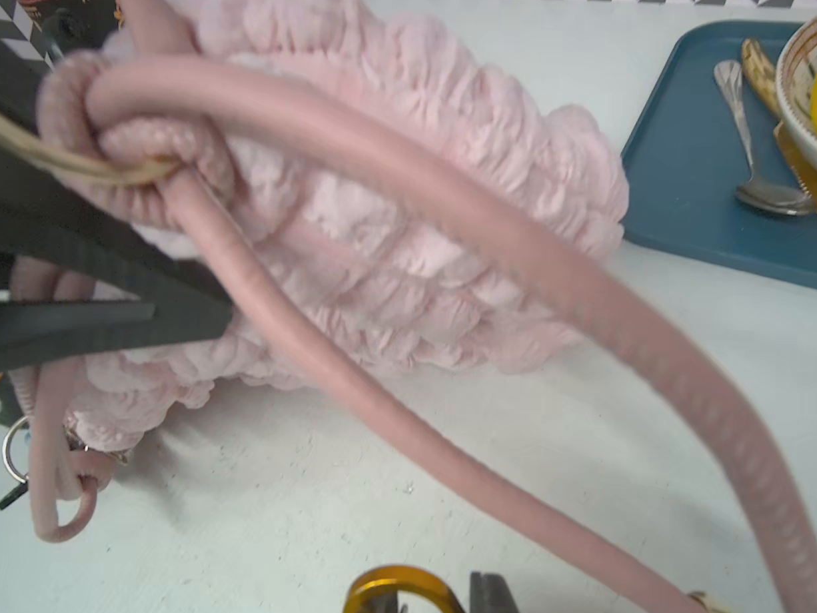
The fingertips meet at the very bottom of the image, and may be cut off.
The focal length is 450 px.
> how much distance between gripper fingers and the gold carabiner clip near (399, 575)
0.7 centimetres
